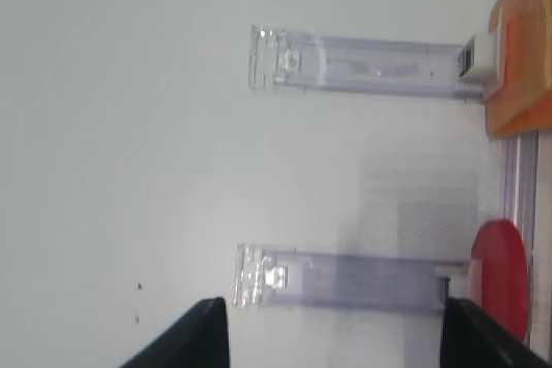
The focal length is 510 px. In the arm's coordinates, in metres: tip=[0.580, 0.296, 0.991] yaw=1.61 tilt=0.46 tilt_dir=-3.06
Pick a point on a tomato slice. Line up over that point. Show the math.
Tomato slice: at (502, 276)
Spot straight below the gripper: (337, 269)
Gap right in the image ≈ 0.085 m
Gap up in the image ≈ 0.000 m
Image right, in the arm's axes = (cos(yaw), sin(yaw)) = (cos(1.61), sin(1.61)) = (-0.039, 0.999)
Image up, in the arm's axes = (-sin(yaw), cos(yaw)) = (-0.999, -0.039)
Move = gap right · image right + gap up · image up = 0.085 · (-0.039, 0.999) + 0.000 · (-0.999, -0.039) = (-0.003, 0.085) m
New position = tip + move = (0.580, 0.296) + (-0.003, 0.085) = (0.577, 0.381) m
Distance to move = √((-0.003)² + 0.085²) = 0.085 m
Lined up already (within 0.02 m)? 0.085 ≥ 0.02, so no
